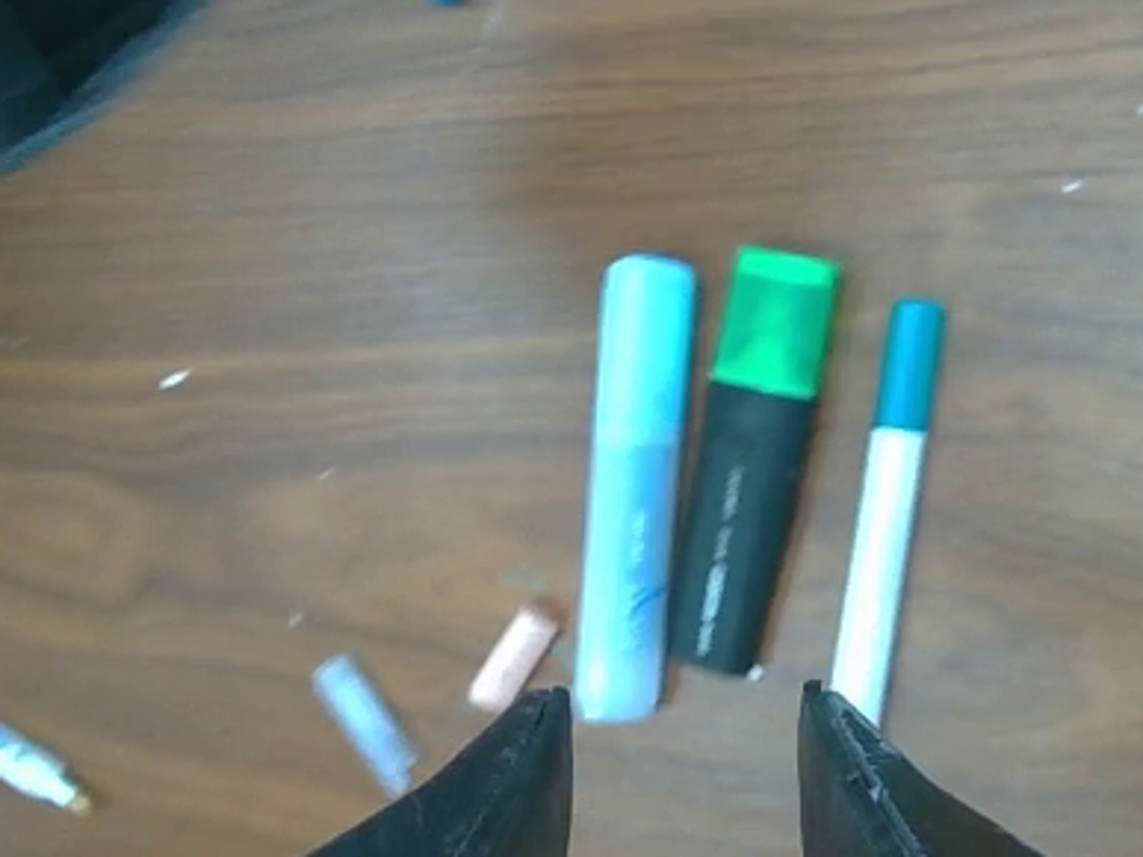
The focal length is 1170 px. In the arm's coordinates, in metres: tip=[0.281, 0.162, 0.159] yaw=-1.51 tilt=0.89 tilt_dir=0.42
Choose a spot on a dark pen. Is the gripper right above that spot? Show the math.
Dark pen: pixel (739, 548)
Where the gripper would land: (927, 608)
Error right in the image ≈ -0.043 m
Error up in the image ≈ 0.015 m
Image right, in the arm's axes = (cos(yaw), sin(yaw)) = (cos(-1.51), sin(-1.51)) = (0.061, -0.998)
Image up, in the arm's axes = (-sin(yaw), cos(yaw)) = (0.998, 0.061)
Move = error right * image right + error up * image up = -0.043 * (0.061, -0.998) + 0.015 * (0.998, 0.061) = (0.012, 0.044) m
Target = tip + move = (0.281, 0.162) + (0.012, 0.044) = (0.293, 0.206) m
Length of the move = sqrt(0.012^2 + 0.044^2) = 0.046 m
Lined up (within 0.02 m)? 0.046 >= 0.02, so no
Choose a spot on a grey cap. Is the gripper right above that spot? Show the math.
Grey cap: pixel (361, 716)
Where the gripper would land: (927, 608)
Error right in the image ≈ -0.169 m
Error up in the image ≈ -0.039 m
Image right, in the arm's axes = (cos(yaw), sin(yaw)) = (cos(-1.51), sin(-1.51)) = (0.061, -0.998)
Image up, in the arm's axes = (-sin(yaw), cos(yaw)) = (0.998, 0.061)
Move = error right * image right + error up * image up = -0.169 * (0.061, -0.998) + (-0.039) * (0.998, 0.061) = (-0.049, 0.166) m
Target = tip + move = (0.281, 0.162) + (-0.049, 0.166) = (0.232, 0.328) m
Length of the move = sqrt((-0.049)^2 + 0.166^2) = 0.173 m
Lined up (within 0.02 m)? 0.173 >= 0.02, so no
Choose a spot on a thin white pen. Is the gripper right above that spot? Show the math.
Thin white pen: pixel (872, 583)
Where the gripper would land: (927, 608)
Error right in the image ≈ -0.012 m
Error up in the image ≈ 0.007 m
Image right, in the arm's axes = (cos(yaw), sin(yaw)) = (cos(-1.51), sin(-1.51)) = (0.061, -0.998)
Image up, in the arm's axes = (-sin(yaw), cos(yaw)) = (0.998, 0.061)
Move = error right * image right + error up * image up = -0.012 * (0.061, -0.998) + 0.007 * (0.998, 0.061) = (0.006, 0.012) m
Target = tip + move = (0.281, 0.162) + (0.006, 0.012) = (0.287, 0.174) m
Length of the move = sqrt(0.006^2 + 0.012^2) = 0.013 m
Lined up (within 0.02 m)? 0.013 < 0.02, so yes
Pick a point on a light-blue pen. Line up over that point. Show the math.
Light-blue pen: pixel (636, 524)
Where the gripper would land: (927, 608)
Error right in the image ≈ -0.070 m
Error up in the image ≈ 0.020 m
Image right, in the arm's axes = (cos(yaw), sin(yaw)) = (cos(-1.51), sin(-1.51)) = (0.061, -0.998)
Image up, in the arm's axes = (-sin(yaw), cos(yaw)) = (0.998, 0.061)
Move = error right * image right + error up * image up = -0.070 * (0.061, -0.998) + 0.020 * (0.998, 0.061) = (0.016, 0.071) m
Target = tip + move = (0.281, 0.162) + (0.016, 0.071) = (0.297, 0.233) m
Length of the move = sqrt(0.016^2 + 0.071^2) = 0.073 m
Lined up to begin with (within 0.02 m)? 0.073 >= 0.02, so no
